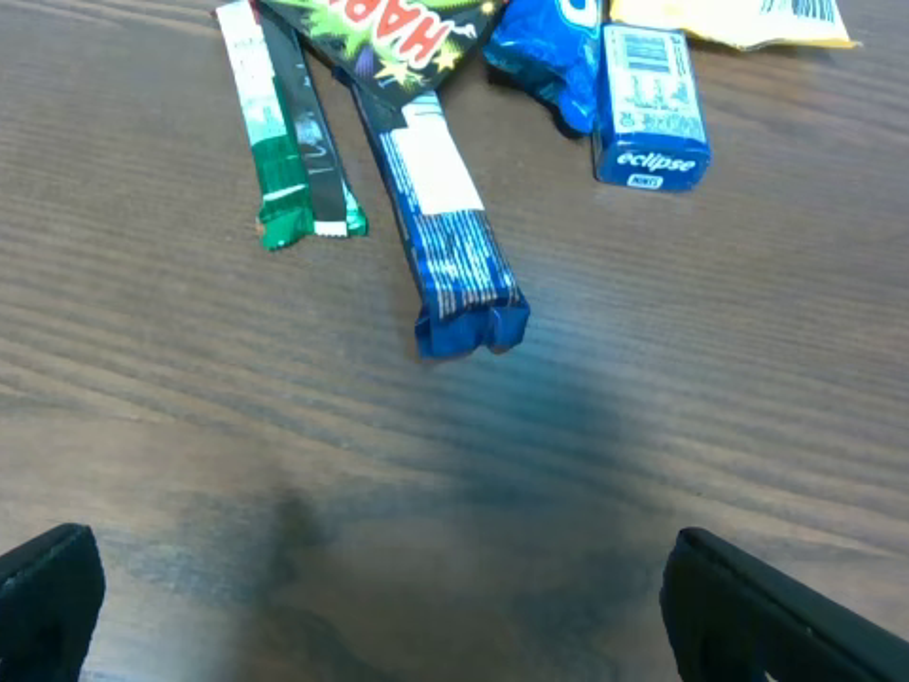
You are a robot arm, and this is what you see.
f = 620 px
Depth-wise, along the approach, the yellow foil snack packet seen at 720,27 lies in front of the fingers by 242 mm.
To grasp the yellow foil snack packet seen at 720,27, the jaws have to slide right.
